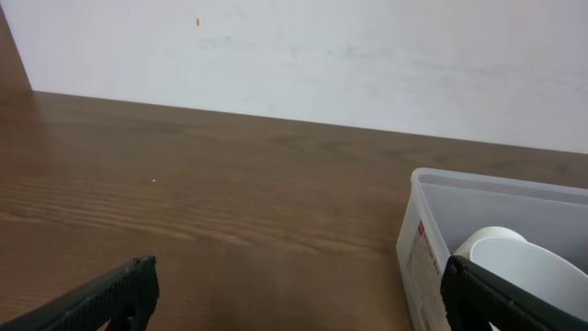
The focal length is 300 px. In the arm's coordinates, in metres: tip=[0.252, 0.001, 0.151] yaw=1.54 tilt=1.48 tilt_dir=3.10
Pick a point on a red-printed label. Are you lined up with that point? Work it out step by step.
Red-printed label: pixel (423, 241)
Spot straight below the gripper: below the picture
Error right in the picture ≈ 0.114 m
Error up in the picture ≈ 0.110 m
Picture right, in the arm's axes = (cos(yaw), sin(yaw)) = (cos(1.54), sin(1.54)) = (0.031, 1.000)
Picture up, in the arm's axes = (-sin(yaw), cos(yaw)) = (-1.000, 0.031)
Move = error right × picture right + error up × picture up = 0.114 × (0.031, 1.000) + 0.110 × (-1.000, 0.031) = (-0.106, 0.117) m
Target = tip + move = (0.252, 0.001) + (-0.106, 0.117) = (0.146, 0.118) m
Length of the move = √((-0.106)² + 0.117²) = 0.158 m
Lined up (within 0.02 m)? 0.158 ≥ 0.02, so no
